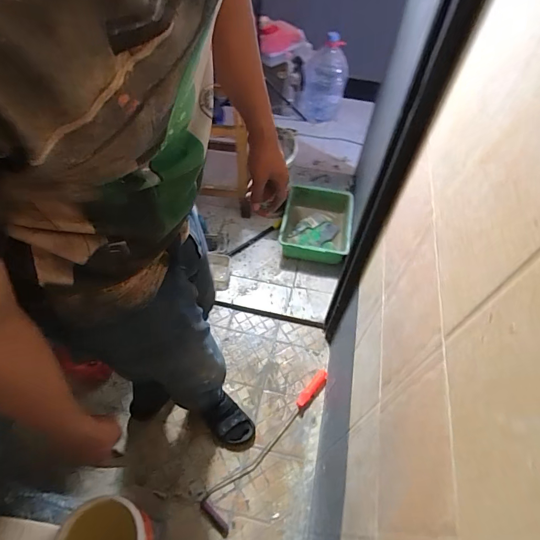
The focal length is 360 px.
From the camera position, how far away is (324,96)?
2.215 meters

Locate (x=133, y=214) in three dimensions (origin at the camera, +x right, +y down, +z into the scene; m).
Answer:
(-0.145, -0.059, 0.383)

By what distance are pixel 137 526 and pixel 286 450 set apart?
1.896ft

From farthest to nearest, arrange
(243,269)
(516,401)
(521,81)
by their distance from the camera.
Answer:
(243,269) → (521,81) → (516,401)

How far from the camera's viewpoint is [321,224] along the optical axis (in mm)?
1799

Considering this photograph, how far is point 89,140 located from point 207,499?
1.269 metres

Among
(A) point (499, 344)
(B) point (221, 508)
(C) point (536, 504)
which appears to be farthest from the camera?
(B) point (221, 508)

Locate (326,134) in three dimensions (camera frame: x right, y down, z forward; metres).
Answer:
(0.350, -0.835, 2.223)

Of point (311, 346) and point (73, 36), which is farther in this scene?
point (311, 346)

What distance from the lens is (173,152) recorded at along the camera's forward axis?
15.04 inches

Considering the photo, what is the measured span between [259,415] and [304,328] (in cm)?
39.9

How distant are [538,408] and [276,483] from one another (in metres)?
1.147

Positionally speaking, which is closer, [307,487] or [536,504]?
[536,504]

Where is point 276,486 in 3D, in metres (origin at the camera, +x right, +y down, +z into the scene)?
(0.021, 0.724, 1.185)

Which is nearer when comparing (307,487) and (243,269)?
(307,487)

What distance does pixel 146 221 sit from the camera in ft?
1.319

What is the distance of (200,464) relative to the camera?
1221 millimetres

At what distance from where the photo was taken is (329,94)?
7.228 feet

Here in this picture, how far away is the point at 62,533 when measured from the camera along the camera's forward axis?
0.801m

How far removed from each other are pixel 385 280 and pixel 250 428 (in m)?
0.825

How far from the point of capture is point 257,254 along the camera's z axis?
5.625 ft

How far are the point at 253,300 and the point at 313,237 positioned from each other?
454mm

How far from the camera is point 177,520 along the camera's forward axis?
3.696 feet
